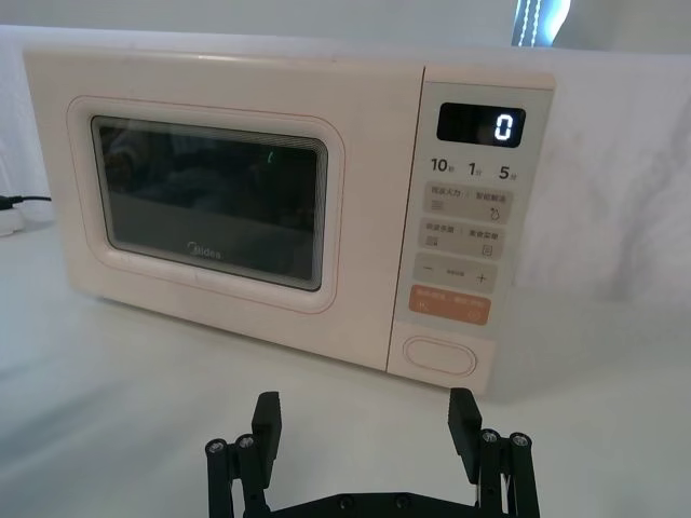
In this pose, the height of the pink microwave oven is 24.7 cm.
